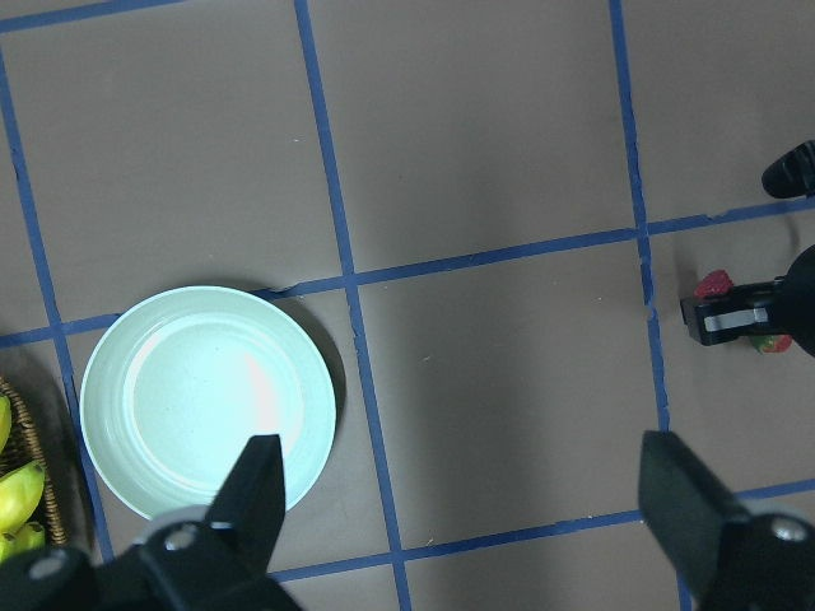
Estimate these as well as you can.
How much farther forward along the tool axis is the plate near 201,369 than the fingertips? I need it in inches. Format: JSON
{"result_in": 11}
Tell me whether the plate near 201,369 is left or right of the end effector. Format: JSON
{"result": "left"}
